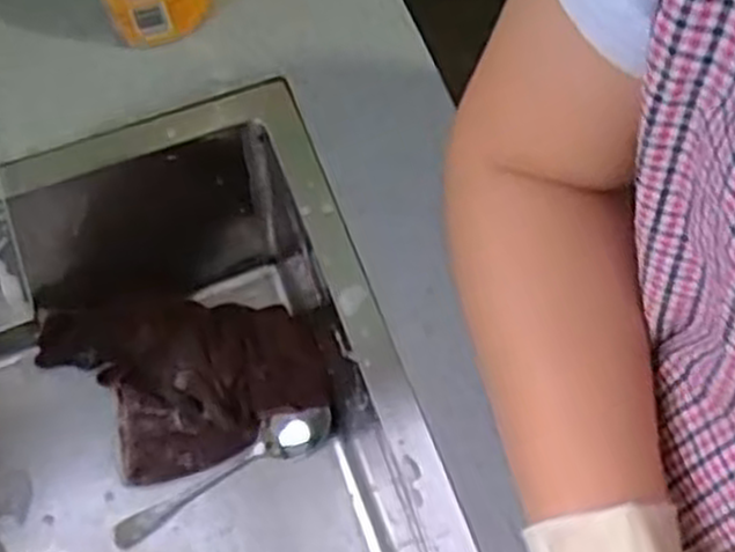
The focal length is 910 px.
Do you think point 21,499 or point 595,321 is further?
point 21,499

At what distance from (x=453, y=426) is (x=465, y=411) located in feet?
0.036

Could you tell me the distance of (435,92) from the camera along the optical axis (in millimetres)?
592

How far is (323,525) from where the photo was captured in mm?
695

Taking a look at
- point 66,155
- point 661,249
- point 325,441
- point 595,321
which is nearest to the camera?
point 661,249

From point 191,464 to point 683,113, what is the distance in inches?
20.72

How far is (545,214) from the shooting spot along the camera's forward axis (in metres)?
0.356

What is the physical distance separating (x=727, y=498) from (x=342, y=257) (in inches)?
10.91

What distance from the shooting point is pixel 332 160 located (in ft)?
1.927

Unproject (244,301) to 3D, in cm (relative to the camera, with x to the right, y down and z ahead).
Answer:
(-10.3, 2.1, 76.9)

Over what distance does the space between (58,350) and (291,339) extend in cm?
18.2

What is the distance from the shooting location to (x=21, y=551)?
68.1 centimetres

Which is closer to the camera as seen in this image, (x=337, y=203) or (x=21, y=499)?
(x=337, y=203)

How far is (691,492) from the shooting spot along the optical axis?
349 millimetres

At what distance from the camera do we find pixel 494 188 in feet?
1.187

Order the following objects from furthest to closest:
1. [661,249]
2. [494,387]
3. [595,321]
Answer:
1. [494,387]
2. [595,321]
3. [661,249]

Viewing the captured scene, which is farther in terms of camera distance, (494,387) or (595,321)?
(494,387)

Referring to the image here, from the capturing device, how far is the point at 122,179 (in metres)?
0.588

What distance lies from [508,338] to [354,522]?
35.5 centimetres

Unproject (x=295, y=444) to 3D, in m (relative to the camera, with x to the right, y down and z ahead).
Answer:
(-0.054, 0.127, 0.691)

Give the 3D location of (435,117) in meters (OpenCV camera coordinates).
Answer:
(0.045, -0.103, 0.593)

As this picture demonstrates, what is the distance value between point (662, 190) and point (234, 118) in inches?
13.55

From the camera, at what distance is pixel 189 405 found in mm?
708
